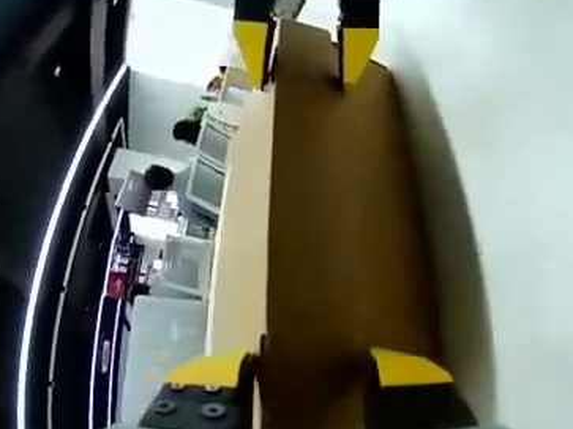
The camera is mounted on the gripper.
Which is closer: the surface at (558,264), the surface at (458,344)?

The surface at (558,264).

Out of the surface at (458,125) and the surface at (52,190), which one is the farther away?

The surface at (52,190).

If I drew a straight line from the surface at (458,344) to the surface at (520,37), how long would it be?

16 centimetres.

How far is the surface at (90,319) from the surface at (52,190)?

276 centimetres.

